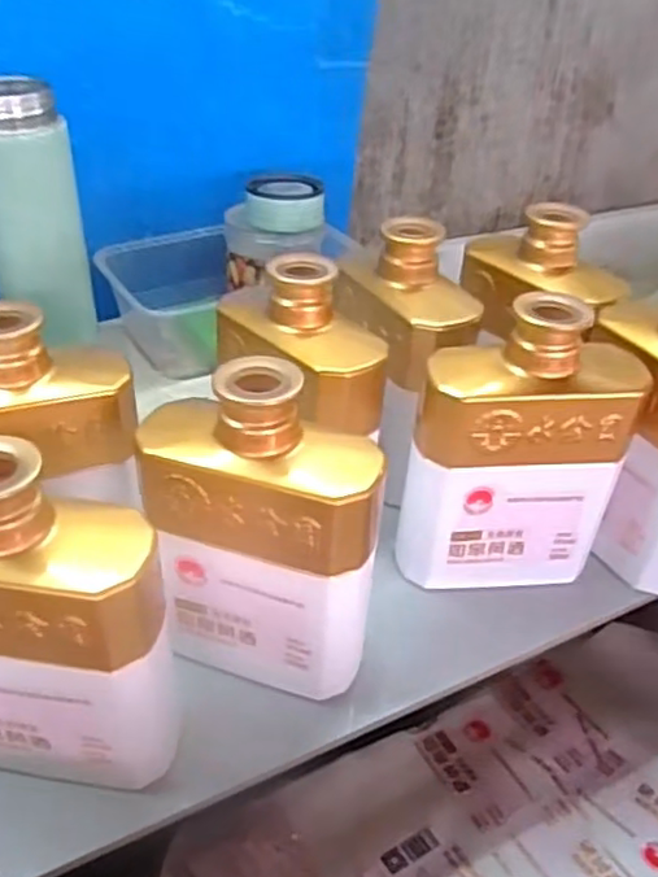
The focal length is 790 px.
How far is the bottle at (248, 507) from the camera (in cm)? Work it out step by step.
Opposite edges: (260, 356), (263, 686)
Real size: about 15.6 cm
Apparent size = sqrt((263 - 260)^2 + (686 - 356)^2) = 330 px
Distance from the camera = focal length * real size / apparent size = 790 * 15.6 / 330 = 37.3 cm
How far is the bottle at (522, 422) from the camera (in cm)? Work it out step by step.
Opposite edges: (526, 293), (526, 587)
Real size: about 16.1 cm
Apparent size = 587 - 293 = 294 px
Distance from the camera = focal length * real size / apparent size = 790 * 16.1 / 294 = 43.3 cm
